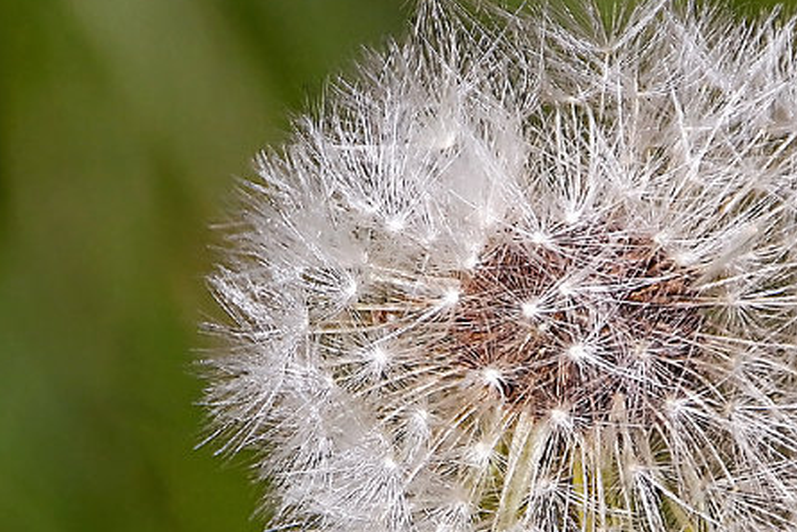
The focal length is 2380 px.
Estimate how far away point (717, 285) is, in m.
0.13
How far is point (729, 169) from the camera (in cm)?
13.1
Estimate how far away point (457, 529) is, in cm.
12.4
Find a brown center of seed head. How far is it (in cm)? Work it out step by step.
Position in the image: (579, 325)
Endpoints: (452, 312), (704, 335)
Span in pixels = √((704 − 452)² + (335 − 312)²) = 253 px
True span ≈ 1.3 cm
Distance = focal length × true span ÷ span in pixels = 2380 × 1.3 ÷ 253 = 12.2 cm
